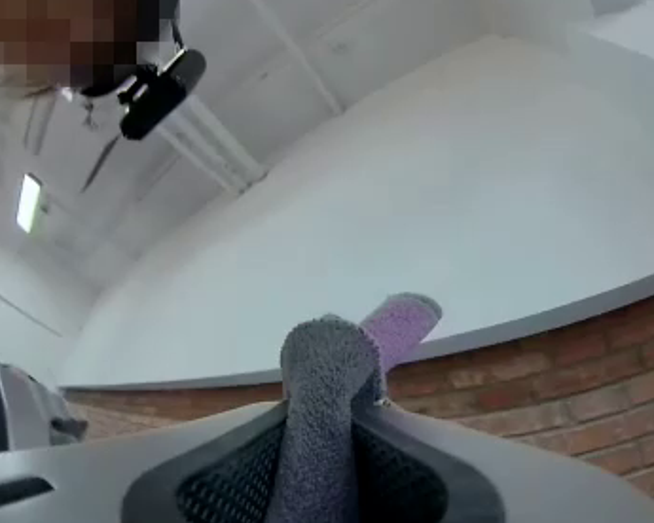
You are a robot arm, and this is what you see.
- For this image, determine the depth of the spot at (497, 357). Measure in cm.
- 58.8 centimeters
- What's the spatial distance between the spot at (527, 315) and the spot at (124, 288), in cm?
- 356.2 centimeters
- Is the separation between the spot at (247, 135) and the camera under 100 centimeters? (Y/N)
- N
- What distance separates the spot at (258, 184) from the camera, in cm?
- 189.5 centimeters
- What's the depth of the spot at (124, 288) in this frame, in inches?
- 110.9 inches
